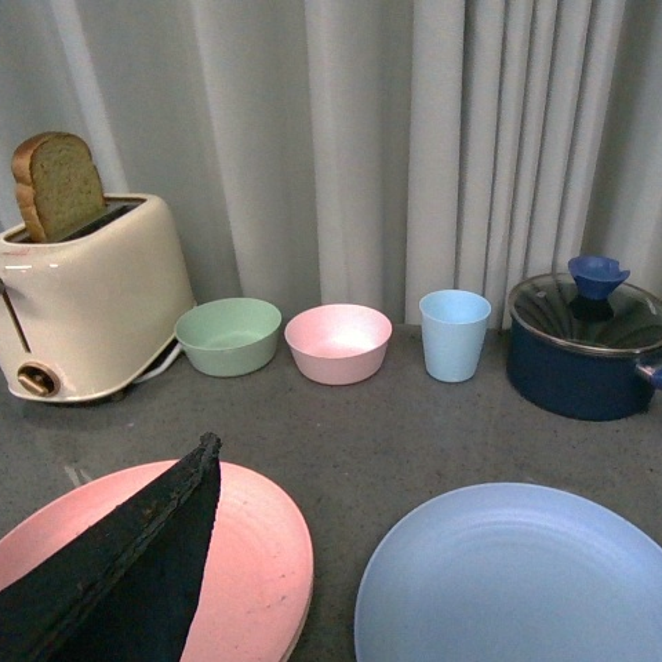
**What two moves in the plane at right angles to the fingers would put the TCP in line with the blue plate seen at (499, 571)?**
About 64 mm to the right and 268 mm down.

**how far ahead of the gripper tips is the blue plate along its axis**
The blue plate: 177 mm.

